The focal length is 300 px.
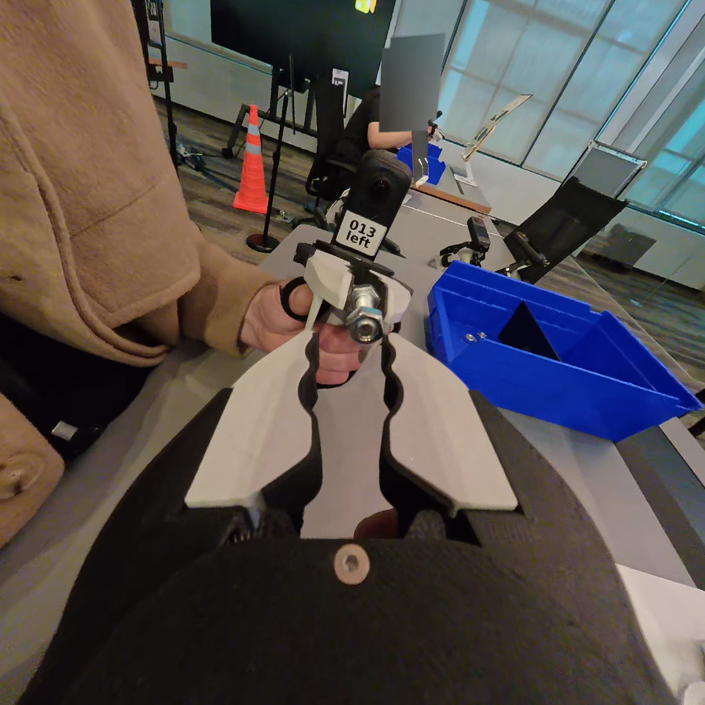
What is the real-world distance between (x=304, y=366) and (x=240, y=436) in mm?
33

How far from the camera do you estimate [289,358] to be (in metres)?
0.11

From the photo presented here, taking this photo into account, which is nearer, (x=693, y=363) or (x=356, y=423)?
(x=356, y=423)

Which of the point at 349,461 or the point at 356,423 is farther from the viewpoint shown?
the point at 356,423

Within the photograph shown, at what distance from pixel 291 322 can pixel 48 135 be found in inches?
6.85

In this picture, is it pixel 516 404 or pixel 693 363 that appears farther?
pixel 693 363

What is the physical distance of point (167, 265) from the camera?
236 millimetres

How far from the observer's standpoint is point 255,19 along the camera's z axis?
9.371ft

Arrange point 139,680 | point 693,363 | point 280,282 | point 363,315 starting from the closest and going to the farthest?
point 139,680 < point 363,315 < point 280,282 < point 693,363

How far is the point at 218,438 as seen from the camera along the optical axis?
7.7 centimetres

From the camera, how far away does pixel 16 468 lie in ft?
0.53

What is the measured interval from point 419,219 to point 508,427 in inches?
53.89

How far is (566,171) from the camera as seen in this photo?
171.03 inches

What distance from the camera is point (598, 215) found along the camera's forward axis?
101.7 cm

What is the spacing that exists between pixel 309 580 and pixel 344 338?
0.20 m

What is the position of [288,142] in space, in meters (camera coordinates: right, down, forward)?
(-0.949, -3.078, 4.433)

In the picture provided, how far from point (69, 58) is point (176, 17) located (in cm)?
569.8

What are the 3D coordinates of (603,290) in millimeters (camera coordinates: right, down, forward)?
(3017, -740, 3625)

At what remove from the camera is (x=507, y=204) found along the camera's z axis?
4.55m

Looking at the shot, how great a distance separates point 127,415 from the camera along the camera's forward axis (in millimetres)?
263

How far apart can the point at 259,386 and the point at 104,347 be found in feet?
0.62

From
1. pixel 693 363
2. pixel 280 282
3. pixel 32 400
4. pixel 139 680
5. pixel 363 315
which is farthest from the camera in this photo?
pixel 693 363

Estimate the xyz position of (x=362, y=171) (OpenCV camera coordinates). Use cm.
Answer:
(0.7, -14.4, 24.1)
